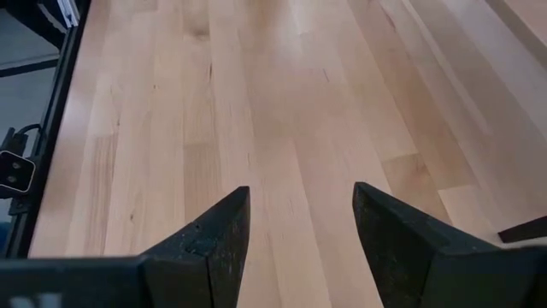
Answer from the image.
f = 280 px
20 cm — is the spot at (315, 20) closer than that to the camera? No
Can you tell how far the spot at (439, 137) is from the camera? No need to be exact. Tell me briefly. About 33 cm from the camera.
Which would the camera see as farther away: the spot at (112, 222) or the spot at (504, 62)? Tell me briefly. The spot at (504, 62) sits farther back.
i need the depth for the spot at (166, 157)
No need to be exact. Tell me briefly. 36 cm, roughly.
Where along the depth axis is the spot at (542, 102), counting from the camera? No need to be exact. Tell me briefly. 34 cm or so.
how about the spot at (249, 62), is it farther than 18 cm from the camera Yes
